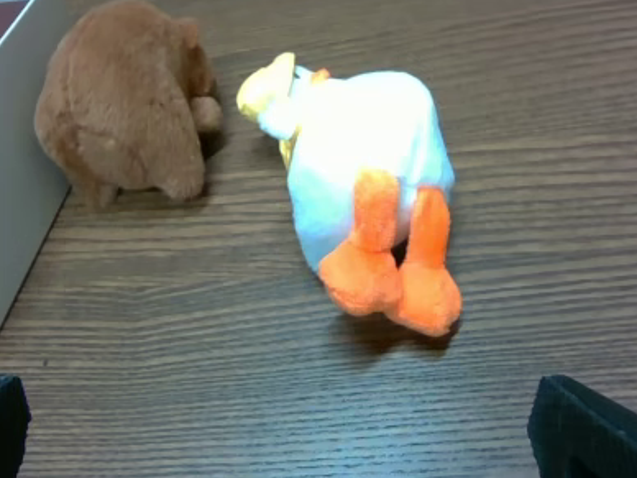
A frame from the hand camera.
<question>If the arm was aimed at the duck but stopped at the brown soft toy, on which side of its target did it miss, left or right?
a. left b. right</question>
<answer>a.</answer>
<question>Sorting the duck and the brown soft toy by pixel x in descending order, which comes first, the brown soft toy or the duck?
a. the brown soft toy b. the duck</question>
<answer>b.</answer>
